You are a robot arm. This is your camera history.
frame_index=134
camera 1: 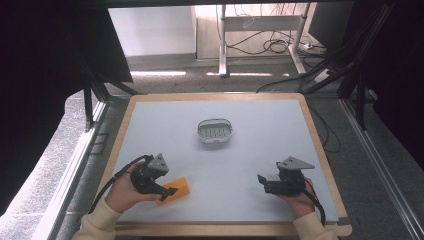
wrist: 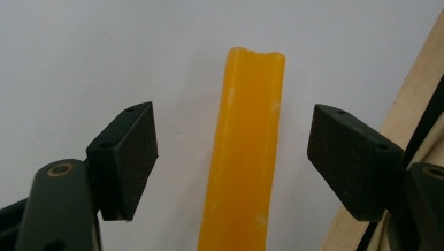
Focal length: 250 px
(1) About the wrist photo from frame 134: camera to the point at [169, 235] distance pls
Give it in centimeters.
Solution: 16.4 cm
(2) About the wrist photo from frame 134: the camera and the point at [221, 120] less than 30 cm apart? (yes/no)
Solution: Yes
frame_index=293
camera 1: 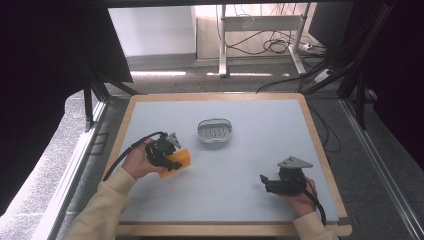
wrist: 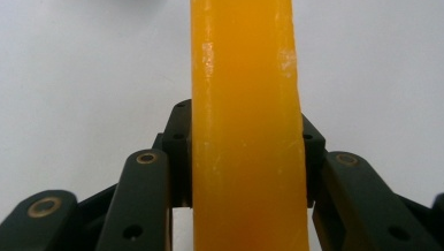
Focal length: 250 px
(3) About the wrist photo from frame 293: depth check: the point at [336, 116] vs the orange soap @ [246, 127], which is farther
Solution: The point at [336, 116]
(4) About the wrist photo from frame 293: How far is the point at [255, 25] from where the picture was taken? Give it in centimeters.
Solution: 8.0 cm
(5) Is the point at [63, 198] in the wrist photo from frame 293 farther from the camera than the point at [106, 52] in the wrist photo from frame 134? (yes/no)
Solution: No
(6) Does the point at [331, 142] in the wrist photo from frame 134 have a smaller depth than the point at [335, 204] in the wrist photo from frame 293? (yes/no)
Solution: No
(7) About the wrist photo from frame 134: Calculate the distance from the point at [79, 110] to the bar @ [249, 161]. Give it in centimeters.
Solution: 13.7 cm
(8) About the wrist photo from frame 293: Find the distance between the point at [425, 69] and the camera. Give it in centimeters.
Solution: 17.6 cm
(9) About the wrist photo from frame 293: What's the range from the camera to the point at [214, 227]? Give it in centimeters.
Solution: 7.2 cm
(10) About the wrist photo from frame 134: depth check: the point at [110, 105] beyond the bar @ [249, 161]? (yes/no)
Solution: Yes
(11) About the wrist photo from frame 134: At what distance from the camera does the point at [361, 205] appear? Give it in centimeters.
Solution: 7.9 cm
